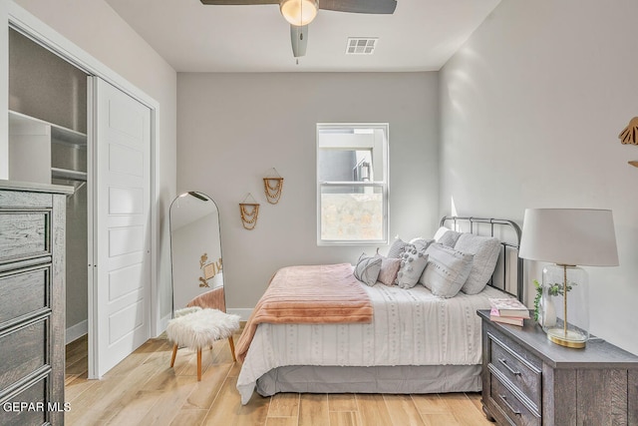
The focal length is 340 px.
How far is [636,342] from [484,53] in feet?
7.84

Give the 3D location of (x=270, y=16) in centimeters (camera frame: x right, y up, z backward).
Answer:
(-40, 161, -280)

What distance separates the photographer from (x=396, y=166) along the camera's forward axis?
4.03 metres

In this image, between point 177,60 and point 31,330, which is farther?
point 177,60

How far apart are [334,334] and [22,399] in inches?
65.8

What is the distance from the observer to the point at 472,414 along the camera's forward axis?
2.17 m

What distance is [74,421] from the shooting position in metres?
2.11

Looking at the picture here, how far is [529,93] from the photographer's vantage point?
91.5 inches

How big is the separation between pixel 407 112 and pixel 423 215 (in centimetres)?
124

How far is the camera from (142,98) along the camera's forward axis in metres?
3.19

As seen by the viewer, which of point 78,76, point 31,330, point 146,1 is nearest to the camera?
point 31,330

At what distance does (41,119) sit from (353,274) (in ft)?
10.3

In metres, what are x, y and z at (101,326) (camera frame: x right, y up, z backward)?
(-1.69, -0.88, -2.65)

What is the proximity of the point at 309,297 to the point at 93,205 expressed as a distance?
5.88 feet

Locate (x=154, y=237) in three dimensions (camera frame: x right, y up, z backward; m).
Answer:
(-1.66, -0.25, -3.43)

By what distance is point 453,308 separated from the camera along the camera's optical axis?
7.75 ft

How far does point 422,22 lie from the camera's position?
9.60 feet

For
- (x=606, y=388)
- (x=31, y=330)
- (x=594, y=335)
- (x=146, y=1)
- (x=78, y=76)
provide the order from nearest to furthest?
(x=31, y=330) < (x=606, y=388) < (x=594, y=335) < (x=146, y=1) < (x=78, y=76)

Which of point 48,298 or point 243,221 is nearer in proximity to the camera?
point 48,298

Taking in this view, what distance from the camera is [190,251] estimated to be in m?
3.62

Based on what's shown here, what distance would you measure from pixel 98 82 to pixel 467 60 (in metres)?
3.19

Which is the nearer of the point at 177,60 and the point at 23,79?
the point at 23,79

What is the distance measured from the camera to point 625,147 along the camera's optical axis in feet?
5.29
